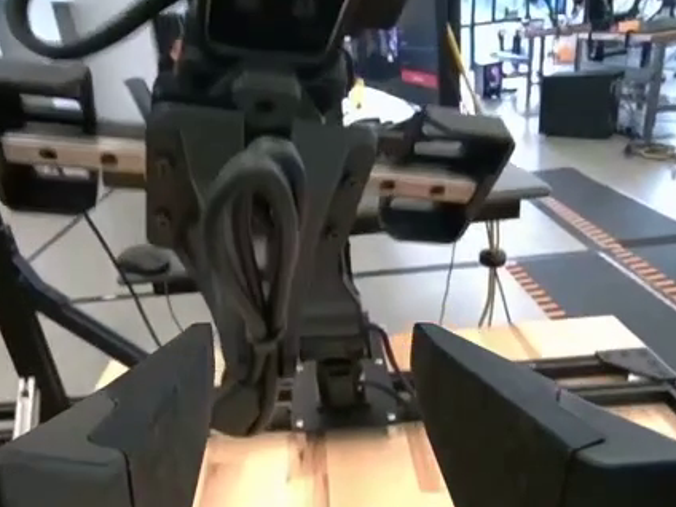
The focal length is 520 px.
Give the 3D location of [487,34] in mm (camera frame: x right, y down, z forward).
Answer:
(1514, -2266, 5590)

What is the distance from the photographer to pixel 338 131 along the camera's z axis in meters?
0.170

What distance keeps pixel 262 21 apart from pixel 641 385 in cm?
66.1

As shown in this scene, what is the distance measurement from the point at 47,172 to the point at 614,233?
3.441 m

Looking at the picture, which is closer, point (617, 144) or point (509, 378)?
point (509, 378)

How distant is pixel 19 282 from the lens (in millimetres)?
523

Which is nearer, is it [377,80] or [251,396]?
[251,396]

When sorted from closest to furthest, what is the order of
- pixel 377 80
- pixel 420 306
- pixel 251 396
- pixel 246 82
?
1. pixel 251 396
2. pixel 246 82
3. pixel 377 80
4. pixel 420 306

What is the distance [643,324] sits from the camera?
2348 mm

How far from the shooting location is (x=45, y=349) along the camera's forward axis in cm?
57.3

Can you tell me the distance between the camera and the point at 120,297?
2.832 meters

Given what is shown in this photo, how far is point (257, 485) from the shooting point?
1.842 feet

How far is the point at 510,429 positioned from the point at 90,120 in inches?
6.38

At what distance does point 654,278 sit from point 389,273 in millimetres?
1249

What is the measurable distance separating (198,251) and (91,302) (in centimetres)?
295.7

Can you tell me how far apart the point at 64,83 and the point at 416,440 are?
55.5 cm

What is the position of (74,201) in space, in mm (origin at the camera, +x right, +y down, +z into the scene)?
(-100, -20, 186)

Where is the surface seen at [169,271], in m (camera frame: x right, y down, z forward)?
(-0.312, 0.034, 0.929)

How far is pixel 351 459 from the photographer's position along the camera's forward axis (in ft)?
1.929

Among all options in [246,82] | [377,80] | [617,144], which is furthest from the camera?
[617,144]

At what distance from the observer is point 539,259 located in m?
2.992

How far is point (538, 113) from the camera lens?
5.806 m

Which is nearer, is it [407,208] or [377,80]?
[407,208]
